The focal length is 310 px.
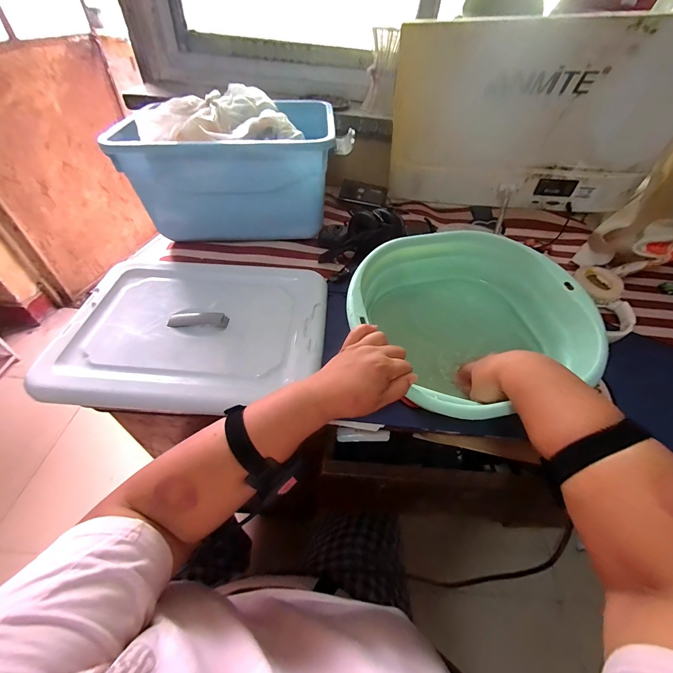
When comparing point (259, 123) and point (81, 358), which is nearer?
point (81, 358)

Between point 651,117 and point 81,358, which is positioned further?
point 651,117

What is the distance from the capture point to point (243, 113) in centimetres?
66.7

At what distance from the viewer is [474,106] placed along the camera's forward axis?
24.71 inches

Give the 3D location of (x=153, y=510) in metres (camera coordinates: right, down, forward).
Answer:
(-0.171, 0.163, 0.294)

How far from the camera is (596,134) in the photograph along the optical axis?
606mm

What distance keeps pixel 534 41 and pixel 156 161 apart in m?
0.707

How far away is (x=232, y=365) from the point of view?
51.2cm

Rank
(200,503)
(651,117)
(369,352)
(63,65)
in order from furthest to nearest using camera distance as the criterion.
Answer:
(63,65) → (651,117) → (369,352) → (200,503)

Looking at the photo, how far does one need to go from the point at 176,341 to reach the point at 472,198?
0.708m

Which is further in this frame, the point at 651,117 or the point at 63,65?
the point at 63,65

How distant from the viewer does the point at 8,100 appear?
47.20 inches

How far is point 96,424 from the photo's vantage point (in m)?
1.181

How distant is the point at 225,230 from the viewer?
0.737 m

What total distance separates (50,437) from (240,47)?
1.487 metres

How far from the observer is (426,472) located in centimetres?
46.5

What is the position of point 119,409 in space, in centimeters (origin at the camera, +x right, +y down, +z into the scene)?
(-32.1, 10.8, 46.5)

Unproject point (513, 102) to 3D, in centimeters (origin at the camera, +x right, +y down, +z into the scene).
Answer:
(34.1, -45.2, 60.6)

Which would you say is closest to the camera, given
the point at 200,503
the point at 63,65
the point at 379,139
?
the point at 200,503

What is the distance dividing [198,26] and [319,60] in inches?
13.24

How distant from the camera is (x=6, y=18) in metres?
1.195

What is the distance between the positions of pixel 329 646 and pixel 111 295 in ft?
1.983

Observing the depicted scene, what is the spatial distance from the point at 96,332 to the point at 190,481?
0.354m
